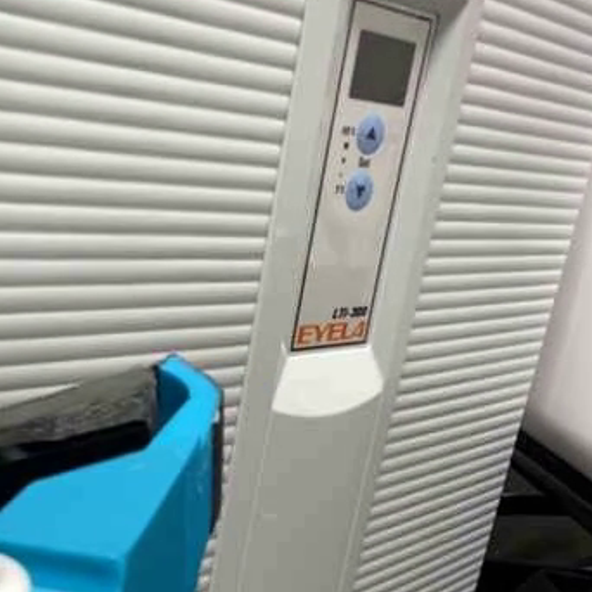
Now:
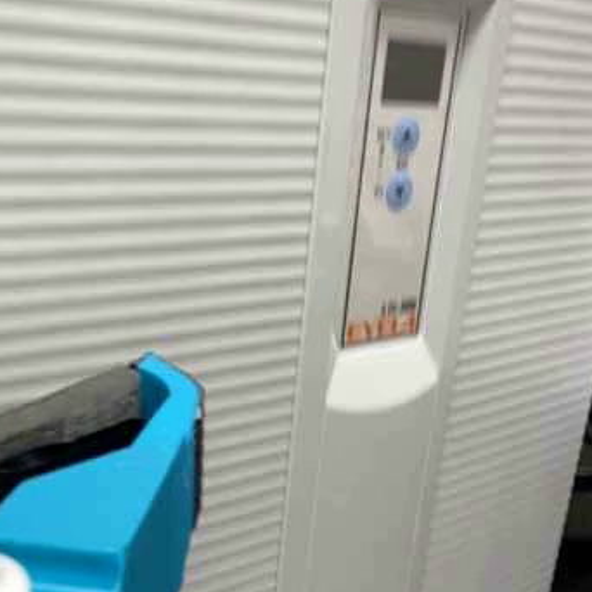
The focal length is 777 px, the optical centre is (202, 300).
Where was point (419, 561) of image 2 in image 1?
[350, 577]
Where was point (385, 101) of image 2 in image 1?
[352, 95]
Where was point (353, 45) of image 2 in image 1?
[327, 35]
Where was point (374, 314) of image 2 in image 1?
[326, 318]
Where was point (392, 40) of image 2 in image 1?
[364, 31]
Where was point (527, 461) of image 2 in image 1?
[459, 478]
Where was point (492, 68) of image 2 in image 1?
[457, 74]
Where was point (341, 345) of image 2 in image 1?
[291, 348]
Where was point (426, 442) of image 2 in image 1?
[366, 454]
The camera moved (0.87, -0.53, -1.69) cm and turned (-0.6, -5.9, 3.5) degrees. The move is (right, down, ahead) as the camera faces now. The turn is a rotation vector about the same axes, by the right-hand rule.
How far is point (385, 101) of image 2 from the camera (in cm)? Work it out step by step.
Match in image 1: (352, 95)
Lens distortion: small
Corrected for the turn = (352, 95) rotated by (0.6, 5.9, -3.5) degrees = (424, 70)
Shift in x = 424 - 385 = 39 px
Pixels from centre = 424 - 202 = 222 px
Depth = (focal length * move right - pixels from centre * move ahead) / shift = (777 * 0.87 - 222 * (-1.69)) / 39 = (675.99 - (-375.18)) / 39 = 1051.17 / 39 = 27.0 cm
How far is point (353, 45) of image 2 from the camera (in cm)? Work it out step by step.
Match in image 1: (327, 35)
Lens distortion: small
Corrected for the turn = (327, 35) rotated by (0.6, 5.9, -3.5) degrees = (394, 10)
Shift in x = 394 - 353 = 41 px
Pixels from centre = 394 - 202 = 192 px
Depth = (focal length * move right - pixels from centre * move ahead) / shift = (777 * 0.87 - 192 * (-1.69)) / 41 = (675.99 - (-324.48)) / 41 = 1000.47 / 41 = 24.4 cm
